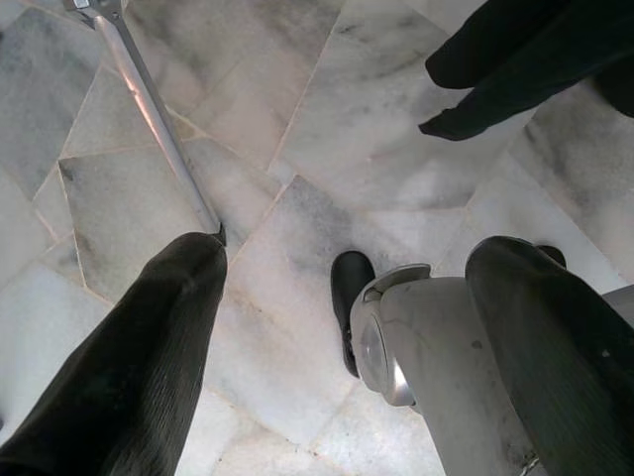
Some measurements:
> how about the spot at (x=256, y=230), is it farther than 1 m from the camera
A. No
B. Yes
A
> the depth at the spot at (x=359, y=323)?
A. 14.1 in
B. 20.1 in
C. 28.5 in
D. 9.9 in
A
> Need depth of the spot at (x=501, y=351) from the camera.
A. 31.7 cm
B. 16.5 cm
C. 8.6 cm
C
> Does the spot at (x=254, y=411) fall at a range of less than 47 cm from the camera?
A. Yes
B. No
B
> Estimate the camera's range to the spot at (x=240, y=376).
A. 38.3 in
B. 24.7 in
B
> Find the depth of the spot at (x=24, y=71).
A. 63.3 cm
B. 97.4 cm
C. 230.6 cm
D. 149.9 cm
A
